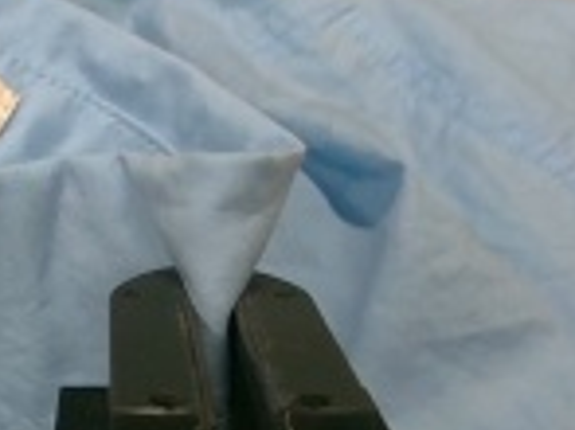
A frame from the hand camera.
The point at (x=91, y=322) or the point at (x=236, y=342), farther from camera?
Answer:
the point at (x=91, y=322)
Pick the nearer of the point at (x=41, y=228) and the point at (x=397, y=365).
Answer:
the point at (x=41, y=228)
Can you tell me which is farther away, the point at (x=475, y=115) or the point at (x=95, y=396)?
Answer:
the point at (x=475, y=115)
Tell me how far into the scene the point at (x=240, y=334) sits, measured from the camera. (in mm)
Answer:
95mm
